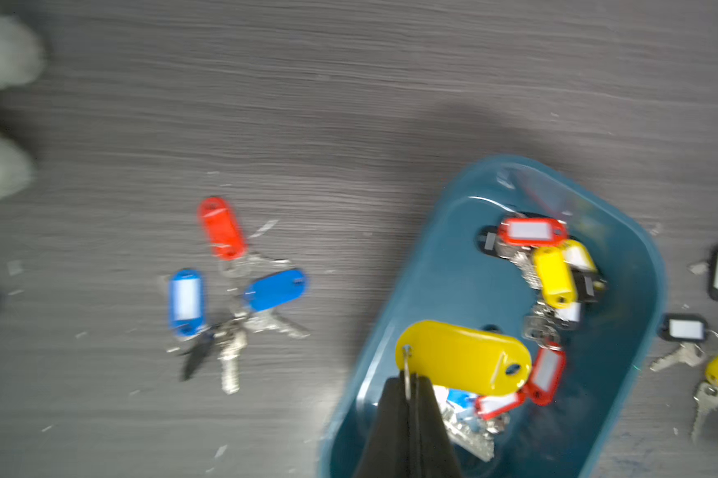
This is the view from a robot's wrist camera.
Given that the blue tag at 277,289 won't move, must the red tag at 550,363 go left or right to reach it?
left
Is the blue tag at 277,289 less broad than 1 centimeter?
Nope.
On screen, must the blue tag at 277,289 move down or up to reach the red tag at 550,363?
down
